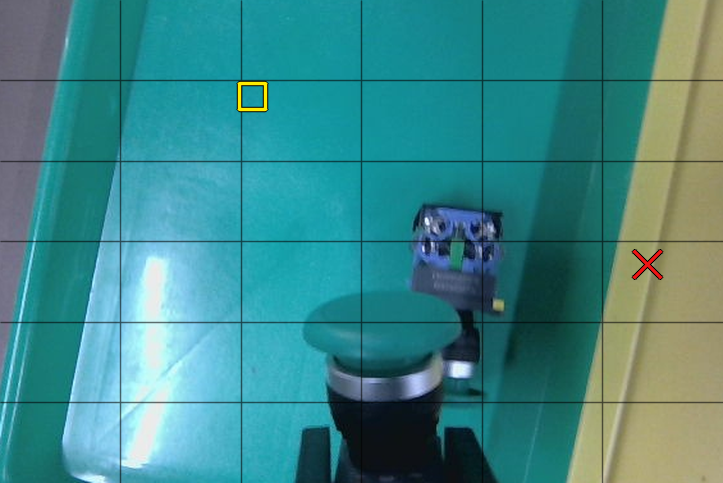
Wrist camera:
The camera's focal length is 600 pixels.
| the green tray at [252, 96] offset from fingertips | Left 5.3cm, up 11.4cm, forward 12.3cm. |
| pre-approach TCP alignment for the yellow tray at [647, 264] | Right 10.5cm, up 4.4cm. |
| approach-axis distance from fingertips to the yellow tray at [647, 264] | 7.3cm. |
